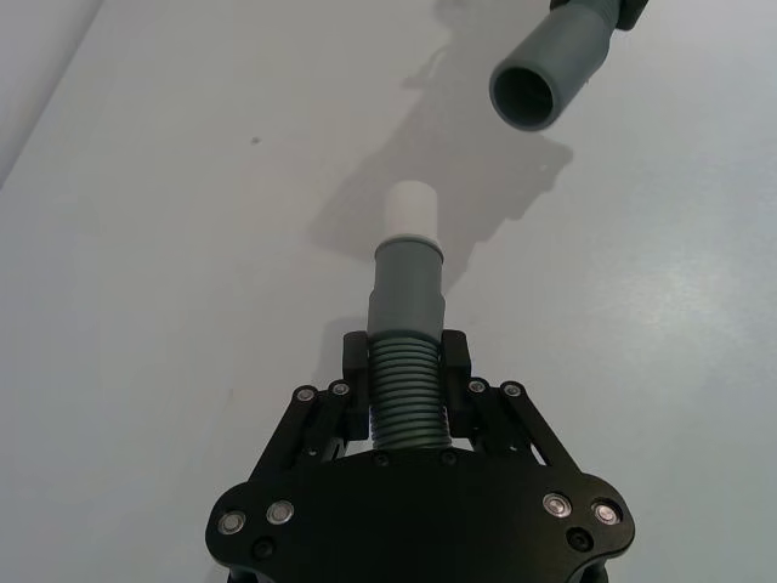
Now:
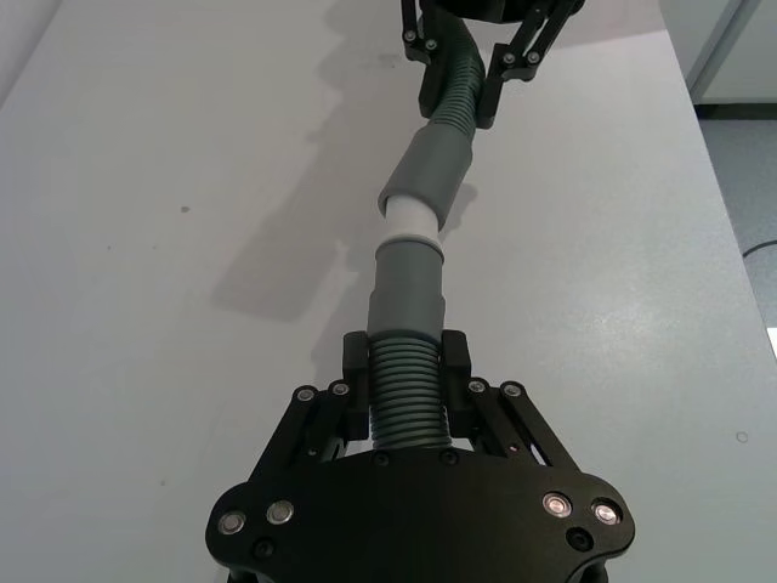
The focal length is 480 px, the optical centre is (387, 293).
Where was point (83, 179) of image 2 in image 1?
[176, 94]
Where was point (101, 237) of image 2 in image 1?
[192, 149]
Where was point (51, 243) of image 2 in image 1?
[147, 152]
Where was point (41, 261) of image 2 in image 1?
[138, 168]
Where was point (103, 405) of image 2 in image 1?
[193, 301]
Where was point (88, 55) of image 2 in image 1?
out of view
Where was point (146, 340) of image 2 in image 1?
[233, 247]
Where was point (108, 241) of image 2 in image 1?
[199, 153]
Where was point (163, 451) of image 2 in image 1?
[246, 348]
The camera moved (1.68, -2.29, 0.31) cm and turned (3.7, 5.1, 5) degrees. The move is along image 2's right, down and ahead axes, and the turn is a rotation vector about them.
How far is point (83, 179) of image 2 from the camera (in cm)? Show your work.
Same point in image 1: (176, 94)
Lens distortion: small
Corrected for the turn = (176, 94) rotated by (-3.7, -5.1, -5) degrees = (113, 142)
Parallax in y = 142 - 179 = -37 px
Pixels from centre = 142 - 293 = -151 px
Depth = (focal length · move down - pixels from centre · move ahead) / parallax = (480 · (-2.29) - (-151) · 0.31) / (-37) = (-1099.2 - (-46.81)) / (-37) = -1052.39 / (-37) = 28.4 cm
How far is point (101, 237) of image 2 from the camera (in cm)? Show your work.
Same point in image 1: (192, 149)
Lens distortion: small
Corrected for the turn = (192, 149) rotated by (-3.7, -5.1, -5) degrees = (133, 197)
Parallax in y = 197 - 237 = -40 px
Pixels from centre = 197 - 293 = -96 px
Depth = (focal length · move down - pixels from centre · move ahead) / parallax = (480 · (-2.29) - (-96) · 0.31) / (-40) = (-1099.2 - (-29.76)) / (-40) = -1069.44 / (-40) = 26.7 cm
